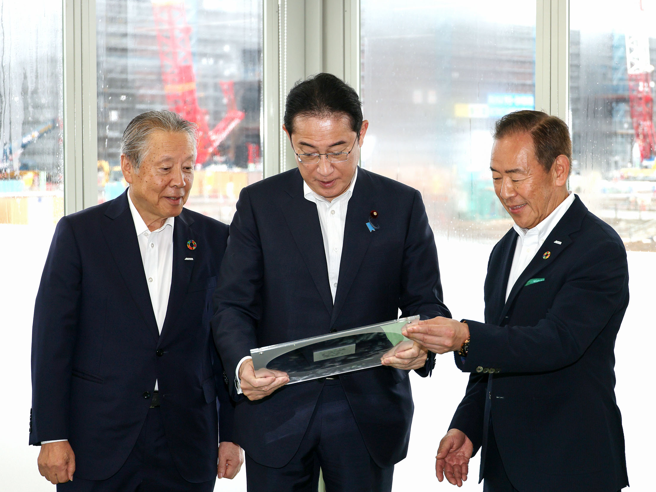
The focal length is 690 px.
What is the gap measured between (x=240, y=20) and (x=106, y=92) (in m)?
0.96

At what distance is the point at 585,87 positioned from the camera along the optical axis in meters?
3.37

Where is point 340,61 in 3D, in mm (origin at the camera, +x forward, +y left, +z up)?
(4057, -72, 1081)

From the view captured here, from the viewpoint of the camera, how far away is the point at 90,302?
2272 millimetres

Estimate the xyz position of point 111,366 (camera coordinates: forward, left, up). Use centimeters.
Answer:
(226, 71, -40)

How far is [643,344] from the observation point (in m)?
3.29

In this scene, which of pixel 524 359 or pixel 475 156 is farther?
pixel 475 156

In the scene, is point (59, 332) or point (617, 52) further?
point (617, 52)

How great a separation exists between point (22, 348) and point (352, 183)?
6.44ft

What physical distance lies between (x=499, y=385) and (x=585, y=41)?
2039 mm

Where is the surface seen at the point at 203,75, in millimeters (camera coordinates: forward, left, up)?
(3816, 687, 942)

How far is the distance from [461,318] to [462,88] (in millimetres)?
1249

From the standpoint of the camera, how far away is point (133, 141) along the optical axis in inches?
92.5

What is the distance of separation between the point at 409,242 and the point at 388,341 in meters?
0.41

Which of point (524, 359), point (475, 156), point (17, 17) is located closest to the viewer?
point (524, 359)

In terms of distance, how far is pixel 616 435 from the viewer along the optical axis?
2.00 m

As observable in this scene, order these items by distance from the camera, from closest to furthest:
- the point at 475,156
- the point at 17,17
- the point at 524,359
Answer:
the point at 524,359, the point at 17,17, the point at 475,156

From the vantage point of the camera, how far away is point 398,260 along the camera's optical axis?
2190 mm

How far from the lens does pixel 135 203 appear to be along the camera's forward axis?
2392 millimetres

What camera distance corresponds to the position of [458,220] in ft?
12.4

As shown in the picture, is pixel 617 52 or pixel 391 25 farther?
pixel 391 25

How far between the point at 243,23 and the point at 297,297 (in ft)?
7.76

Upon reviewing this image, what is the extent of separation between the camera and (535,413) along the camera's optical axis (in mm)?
2003
